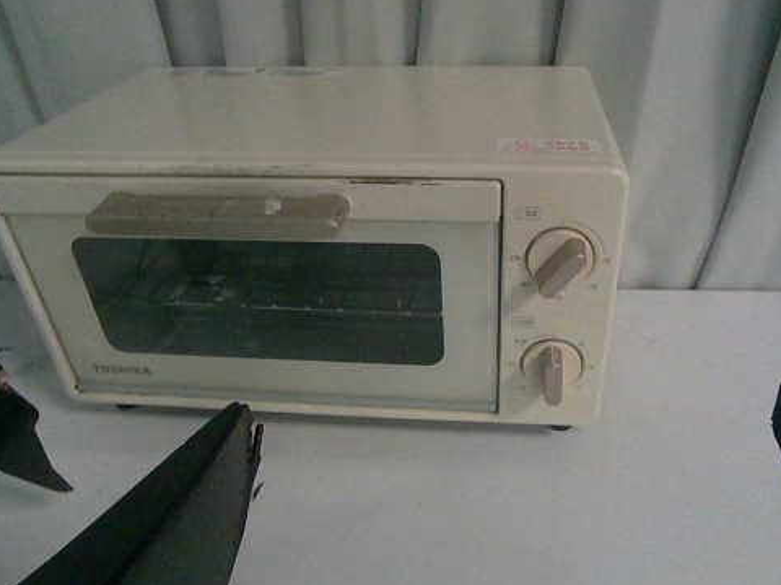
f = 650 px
1. Can you confirm the jaws are lined up with the scratched silver bar handle to within 5 centimeters? Yes or no?
no
2. I want to know the distance between the gripper fingertips and the cream-white oven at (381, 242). Roughly is fine. Reply in plain English.
The cream-white oven lies roughly 26 centimeters from the fingertips.
3. Quick check: fingertips to the scratched silver bar handle, along the approach axis, how far? Roughly is fine. Reply in plain English.
The forward offset of the scratched silver bar handle from the gripper's fingertips along the approach axis is 22 centimeters.
